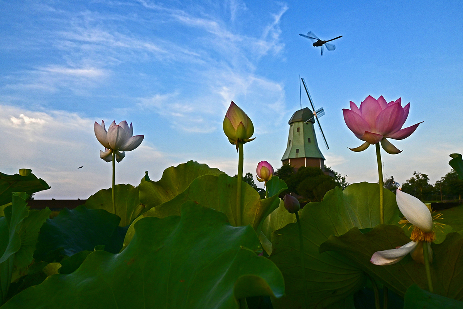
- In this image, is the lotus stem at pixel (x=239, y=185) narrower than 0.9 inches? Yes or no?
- Yes
